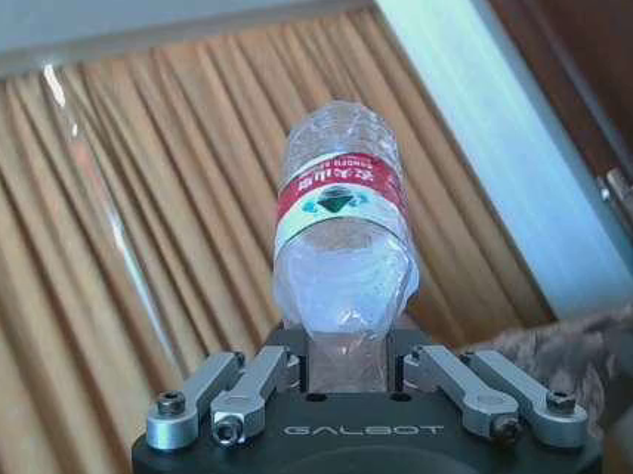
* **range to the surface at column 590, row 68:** 210 cm
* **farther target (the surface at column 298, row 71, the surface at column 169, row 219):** The surface at column 298, row 71
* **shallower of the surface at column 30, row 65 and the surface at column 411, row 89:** The surface at column 30, row 65
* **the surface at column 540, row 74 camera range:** 206 cm
